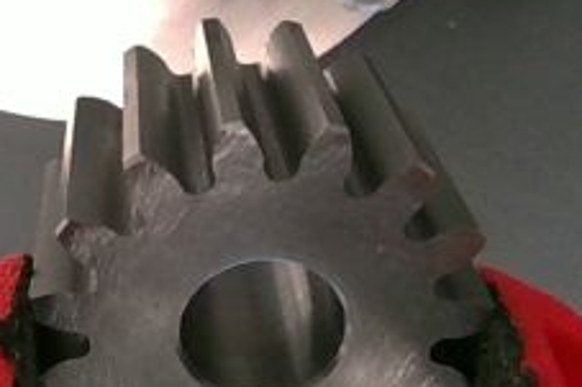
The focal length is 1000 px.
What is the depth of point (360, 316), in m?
0.090
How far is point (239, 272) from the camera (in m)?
0.100
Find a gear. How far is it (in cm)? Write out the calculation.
Location: (255, 247)
Endpoints: (39, 261), (473, 261)
Span in the image = 473 - 39 = 434 px
True span ~ 3.8 cm
Depth = focal length * true span / span in the image = 1000 * 3.8 / 434 = 8.8 cm
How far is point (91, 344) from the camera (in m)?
0.090
